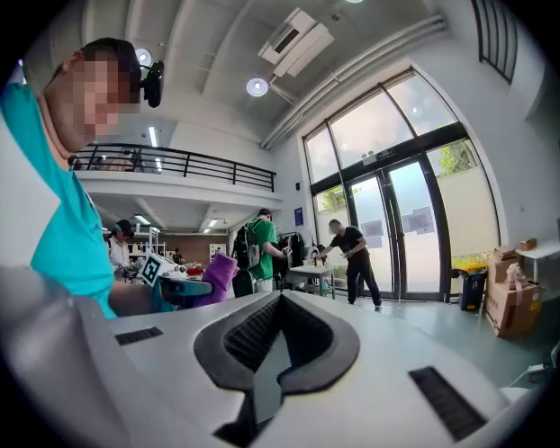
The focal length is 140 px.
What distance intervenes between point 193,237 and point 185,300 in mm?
7182

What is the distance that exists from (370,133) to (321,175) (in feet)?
4.717

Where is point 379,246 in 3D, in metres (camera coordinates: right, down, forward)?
(1.740, 0.402, 2.048)

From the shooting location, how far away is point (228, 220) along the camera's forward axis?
5.542 metres

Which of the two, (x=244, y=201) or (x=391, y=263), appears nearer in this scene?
(x=391, y=263)

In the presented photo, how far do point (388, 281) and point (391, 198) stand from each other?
142.8 centimetres

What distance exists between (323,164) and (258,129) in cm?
256.9

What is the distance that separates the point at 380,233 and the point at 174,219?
6.272m

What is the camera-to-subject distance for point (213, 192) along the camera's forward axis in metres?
2.813

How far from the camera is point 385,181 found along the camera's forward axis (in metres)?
1.972

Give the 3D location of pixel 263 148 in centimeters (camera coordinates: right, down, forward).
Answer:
(-55.1, -246.5, 411.9)

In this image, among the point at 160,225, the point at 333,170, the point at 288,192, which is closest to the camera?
the point at 333,170

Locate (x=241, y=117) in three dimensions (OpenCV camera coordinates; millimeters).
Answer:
(-1236, -3416, 3632)

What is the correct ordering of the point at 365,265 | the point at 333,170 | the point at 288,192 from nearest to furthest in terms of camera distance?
the point at 365,265 → the point at 333,170 → the point at 288,192

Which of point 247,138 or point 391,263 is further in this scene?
point 247,138

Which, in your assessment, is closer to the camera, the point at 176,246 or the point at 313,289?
the point at 313,289

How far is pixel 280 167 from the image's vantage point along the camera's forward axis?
3.913 m

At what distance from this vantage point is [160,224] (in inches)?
184.78

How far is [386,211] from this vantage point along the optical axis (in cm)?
196.5

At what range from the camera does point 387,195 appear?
1952 mm

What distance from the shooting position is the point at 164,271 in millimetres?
242

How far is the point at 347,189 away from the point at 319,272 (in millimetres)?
1763

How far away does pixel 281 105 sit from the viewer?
3455 mm
